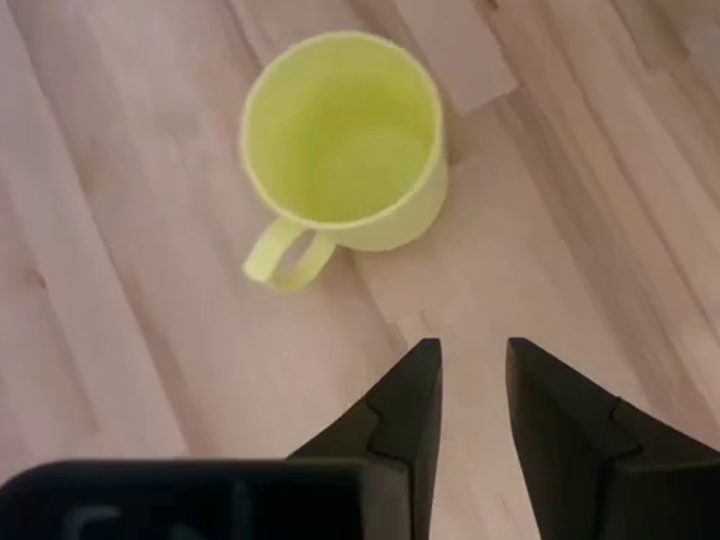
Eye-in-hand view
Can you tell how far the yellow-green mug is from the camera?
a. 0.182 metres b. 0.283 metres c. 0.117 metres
b.
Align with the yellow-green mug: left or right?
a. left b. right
a.
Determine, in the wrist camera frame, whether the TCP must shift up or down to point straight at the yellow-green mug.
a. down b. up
b.
